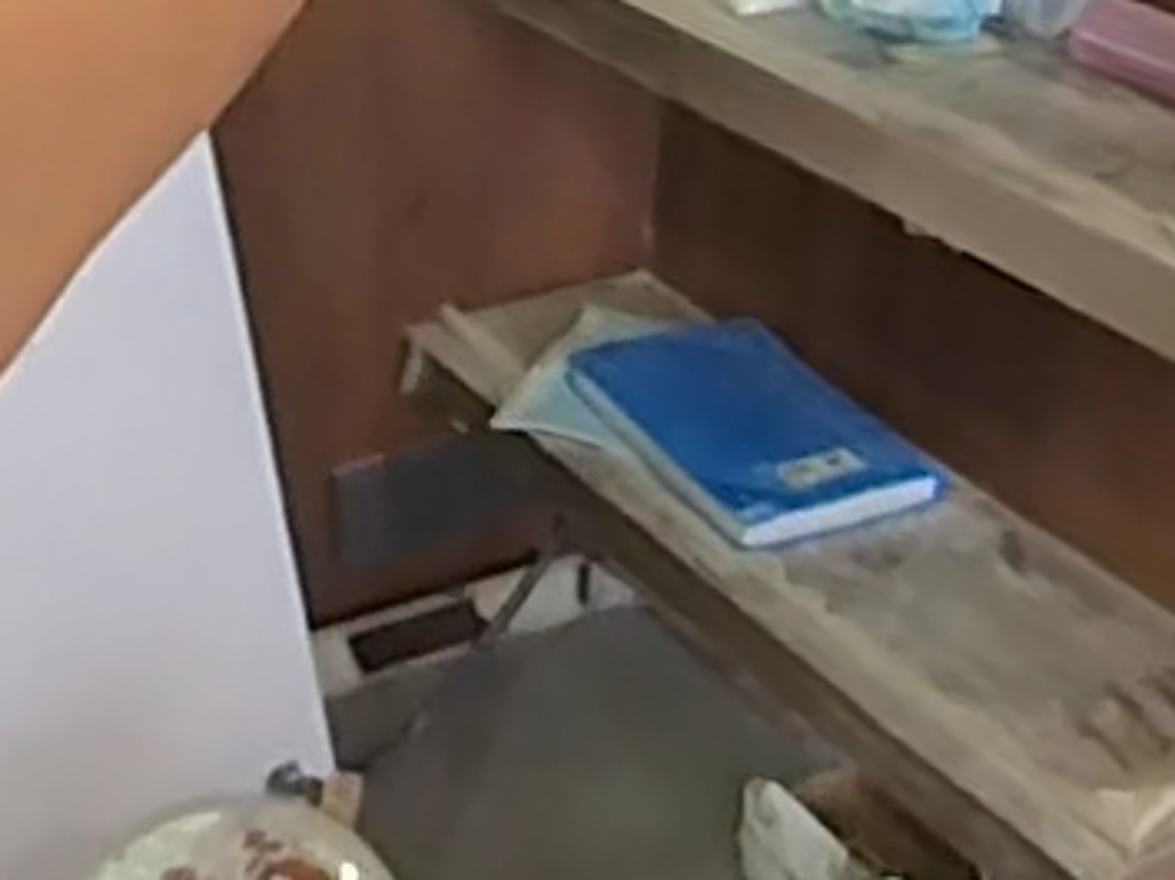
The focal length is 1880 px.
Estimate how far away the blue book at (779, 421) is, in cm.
113.8
